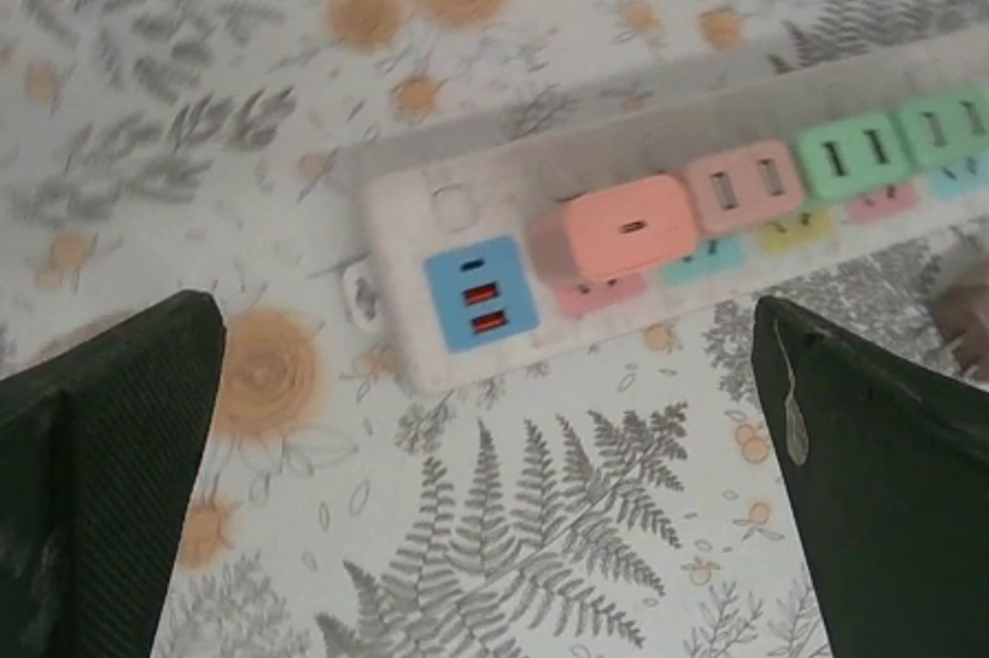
[request] What depth does the camera see the white power strip at pixel (443, 205) at? Measure in m.
[reply] 0.302
[request] How far do the fingertips need to slide left or right to match up with the white power strip at pixel (443, 205)? Measure in m. Use signs: + is right.
[reply] -0.014
